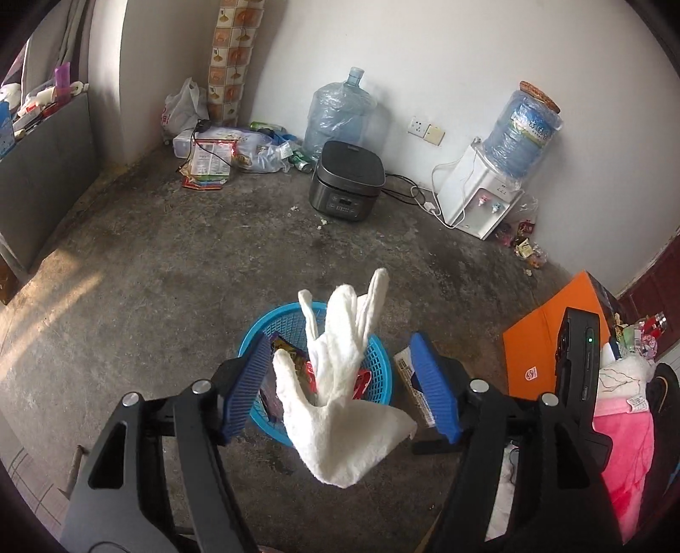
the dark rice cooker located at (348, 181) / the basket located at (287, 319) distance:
49.9 centimetres
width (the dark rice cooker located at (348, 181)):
22.3 centimetres
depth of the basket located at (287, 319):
43.4 centimetres
